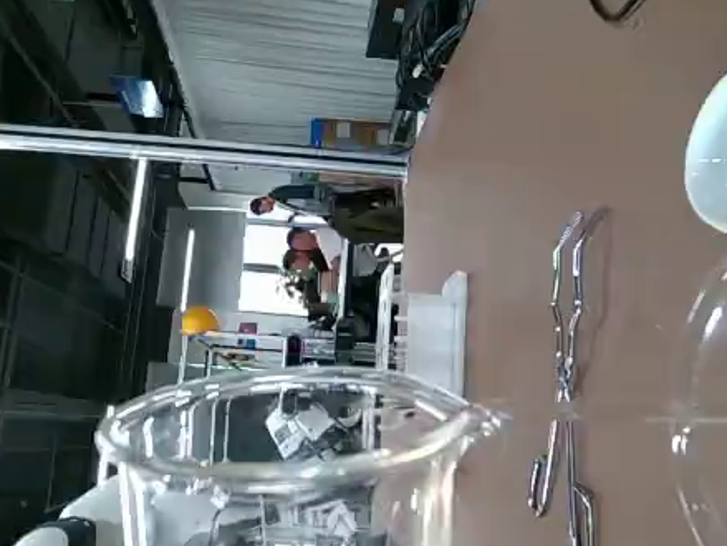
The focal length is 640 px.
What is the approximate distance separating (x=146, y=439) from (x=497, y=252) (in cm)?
57.6

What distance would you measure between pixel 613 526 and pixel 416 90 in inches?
35.82

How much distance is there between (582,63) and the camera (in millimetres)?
490

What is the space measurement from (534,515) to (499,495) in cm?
8.8

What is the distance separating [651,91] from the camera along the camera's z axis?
381mm

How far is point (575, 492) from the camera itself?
426 mm

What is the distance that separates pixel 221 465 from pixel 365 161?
128.6cm

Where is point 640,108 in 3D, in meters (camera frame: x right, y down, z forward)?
(0.168, -0.100, 0.395)

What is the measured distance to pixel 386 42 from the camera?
49.79 inches

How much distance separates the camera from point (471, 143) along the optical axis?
0.823 m

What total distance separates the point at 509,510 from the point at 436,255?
1.578ft

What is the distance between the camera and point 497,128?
0.707m

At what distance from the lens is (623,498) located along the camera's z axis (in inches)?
14.37

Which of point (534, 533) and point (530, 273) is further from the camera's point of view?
point (530, 273)

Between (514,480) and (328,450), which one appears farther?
(514,480)

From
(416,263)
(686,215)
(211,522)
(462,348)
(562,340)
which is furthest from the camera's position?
(416,263)

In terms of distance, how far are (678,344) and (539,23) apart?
380mm

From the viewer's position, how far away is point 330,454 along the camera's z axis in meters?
0.136

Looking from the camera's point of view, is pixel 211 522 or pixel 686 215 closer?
pixel 211 522

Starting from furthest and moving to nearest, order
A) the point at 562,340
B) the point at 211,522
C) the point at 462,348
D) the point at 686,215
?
the point at 462,348
the point at 562,340
the point at 686,215
the point at 211,522

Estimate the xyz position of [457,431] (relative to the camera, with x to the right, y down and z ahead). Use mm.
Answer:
(16, 27, 108)

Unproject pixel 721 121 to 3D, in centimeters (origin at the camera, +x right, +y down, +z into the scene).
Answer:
(15.2, -6.4, 27.6)

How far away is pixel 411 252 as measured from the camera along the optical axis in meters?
1.209
